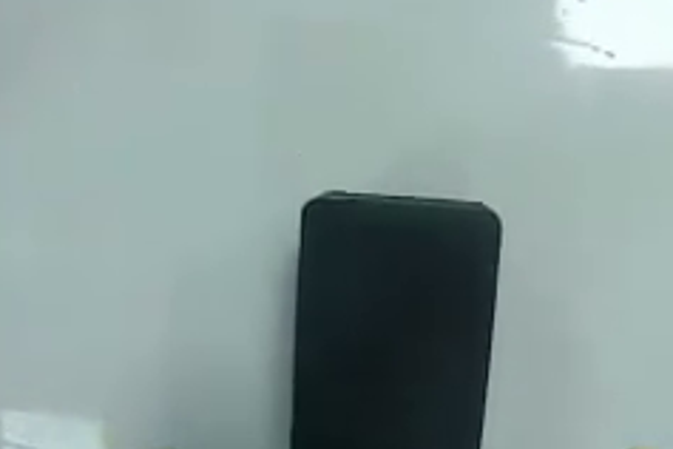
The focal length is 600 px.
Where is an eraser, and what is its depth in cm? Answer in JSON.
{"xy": [398, 393], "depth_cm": 13.6}
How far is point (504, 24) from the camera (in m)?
0.17
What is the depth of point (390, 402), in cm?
13.6
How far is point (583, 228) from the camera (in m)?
0.17
